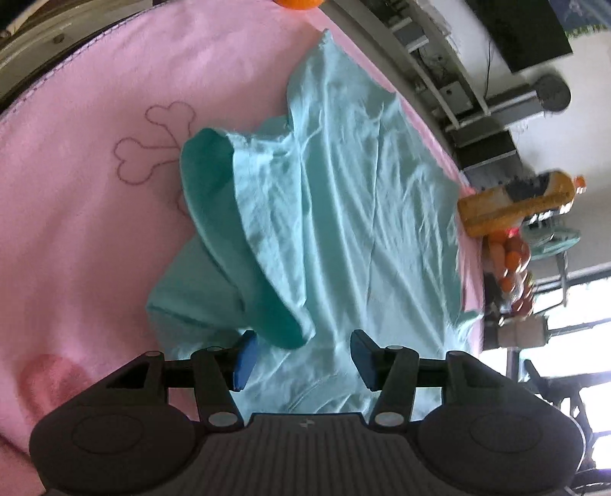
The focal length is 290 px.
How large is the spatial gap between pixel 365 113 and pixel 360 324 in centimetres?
25.4

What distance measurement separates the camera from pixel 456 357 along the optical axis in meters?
0.086

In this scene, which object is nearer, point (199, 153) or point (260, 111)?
point (199, 153)

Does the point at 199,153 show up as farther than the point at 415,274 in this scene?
No

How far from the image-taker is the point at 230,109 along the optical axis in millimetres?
181

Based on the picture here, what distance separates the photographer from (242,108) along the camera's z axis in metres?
0.189

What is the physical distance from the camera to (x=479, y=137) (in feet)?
6.153

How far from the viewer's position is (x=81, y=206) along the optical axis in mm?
107

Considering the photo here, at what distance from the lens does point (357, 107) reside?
0.297 m

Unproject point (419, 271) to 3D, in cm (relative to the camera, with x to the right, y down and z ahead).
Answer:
(12.7, 0.3, 30.8)

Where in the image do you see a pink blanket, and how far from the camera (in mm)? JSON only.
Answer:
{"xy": [95, 228], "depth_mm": 111}

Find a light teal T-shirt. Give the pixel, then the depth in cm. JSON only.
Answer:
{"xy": [343, 210], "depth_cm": 23.3}

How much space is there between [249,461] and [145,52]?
0.243 meters

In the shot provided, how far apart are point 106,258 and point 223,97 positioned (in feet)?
0.476

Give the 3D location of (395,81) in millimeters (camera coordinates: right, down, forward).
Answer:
(595, -1273, 1556)

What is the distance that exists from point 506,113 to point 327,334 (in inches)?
96.41

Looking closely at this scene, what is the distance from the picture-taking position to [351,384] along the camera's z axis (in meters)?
0.200

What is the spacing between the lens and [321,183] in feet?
0.713

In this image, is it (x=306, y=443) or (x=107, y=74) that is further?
(x=107, y=74)
